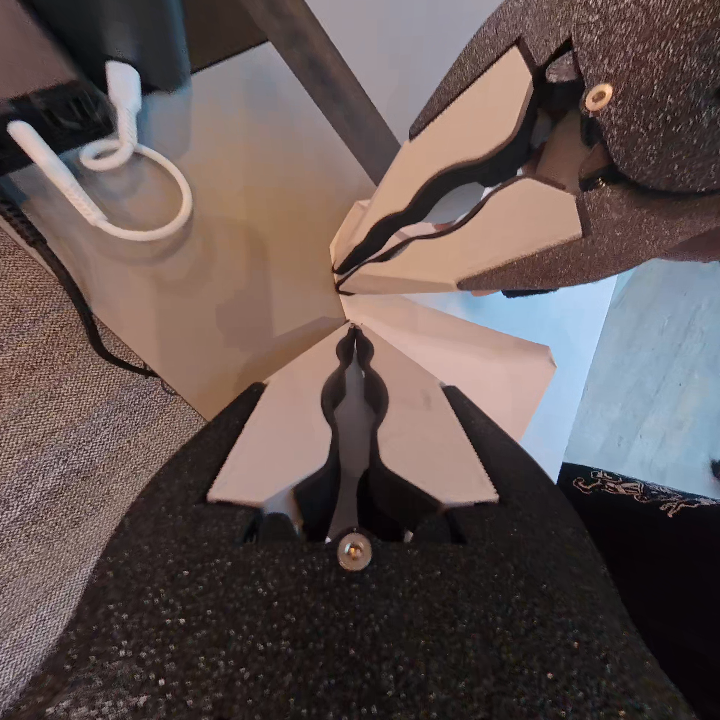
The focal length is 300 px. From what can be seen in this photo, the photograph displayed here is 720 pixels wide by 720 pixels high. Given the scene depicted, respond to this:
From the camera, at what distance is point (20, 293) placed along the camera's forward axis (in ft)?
2.06

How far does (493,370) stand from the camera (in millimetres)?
161

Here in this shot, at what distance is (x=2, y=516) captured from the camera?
23.46 inches

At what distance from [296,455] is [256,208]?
0.419ft

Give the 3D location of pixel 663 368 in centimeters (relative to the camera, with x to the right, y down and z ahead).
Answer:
(151.8, 4.2, 151.2)

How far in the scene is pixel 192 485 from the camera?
6.7cm

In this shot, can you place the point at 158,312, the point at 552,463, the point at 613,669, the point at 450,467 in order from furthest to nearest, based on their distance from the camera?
the point at 552,463
the point at 158,312
the point at 450,467
the point at 613,669

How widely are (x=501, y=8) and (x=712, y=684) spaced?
1.312 feet

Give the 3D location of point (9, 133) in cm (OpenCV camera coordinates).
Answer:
(-11.6, -7.5, 10.0)

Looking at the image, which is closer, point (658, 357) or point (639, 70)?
point (639, 70)

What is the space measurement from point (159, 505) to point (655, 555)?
403mm

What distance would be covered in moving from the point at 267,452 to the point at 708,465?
249.9 cm

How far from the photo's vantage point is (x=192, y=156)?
0.454 ft

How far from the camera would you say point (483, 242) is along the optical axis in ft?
0.35

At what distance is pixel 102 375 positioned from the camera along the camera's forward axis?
67.2 centimetres

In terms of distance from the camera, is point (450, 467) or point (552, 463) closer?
point (450, 467)

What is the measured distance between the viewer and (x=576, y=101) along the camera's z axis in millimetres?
94
